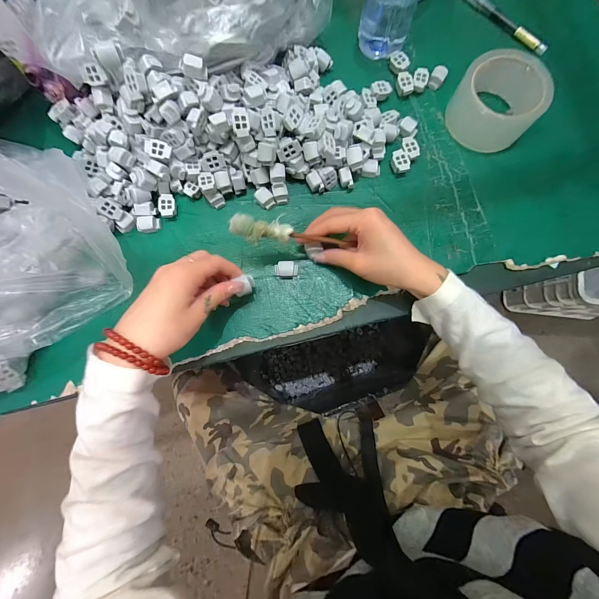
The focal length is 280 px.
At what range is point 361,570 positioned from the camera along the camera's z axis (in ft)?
0.869

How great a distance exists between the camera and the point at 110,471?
0.743 feet

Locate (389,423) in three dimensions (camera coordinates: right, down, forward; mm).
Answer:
(159, 220, 505)

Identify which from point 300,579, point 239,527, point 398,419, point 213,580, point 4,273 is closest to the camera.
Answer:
point 4,273

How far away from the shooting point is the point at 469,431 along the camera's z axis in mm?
457

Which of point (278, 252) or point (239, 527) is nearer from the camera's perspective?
point (278, 252)

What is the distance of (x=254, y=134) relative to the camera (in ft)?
1.064

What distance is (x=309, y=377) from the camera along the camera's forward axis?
1060 mm

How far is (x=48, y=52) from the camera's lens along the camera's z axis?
0.876ft

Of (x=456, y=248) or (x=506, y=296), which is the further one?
(x=506, y=296)

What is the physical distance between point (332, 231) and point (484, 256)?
0.632ft

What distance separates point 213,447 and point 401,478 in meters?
0.316

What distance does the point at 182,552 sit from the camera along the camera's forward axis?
1.009 metres

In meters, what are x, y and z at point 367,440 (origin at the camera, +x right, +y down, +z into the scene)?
(0.115, 0.238, 0.481)

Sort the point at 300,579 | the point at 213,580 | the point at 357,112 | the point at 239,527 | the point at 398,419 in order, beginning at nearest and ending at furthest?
the point at 357,112, the point at 300,579, the point at 239,527, the point at 398,419, the point at 213,580

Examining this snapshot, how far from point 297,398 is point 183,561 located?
0.694 metres

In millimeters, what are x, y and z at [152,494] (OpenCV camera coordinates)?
(-139, 184, 268)

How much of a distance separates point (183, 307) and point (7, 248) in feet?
0.635

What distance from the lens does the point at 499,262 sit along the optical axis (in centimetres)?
33.9

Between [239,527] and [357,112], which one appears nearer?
[357,112]

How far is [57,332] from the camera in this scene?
275 mm

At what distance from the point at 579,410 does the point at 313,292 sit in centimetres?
27.2

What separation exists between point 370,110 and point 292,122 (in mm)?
107
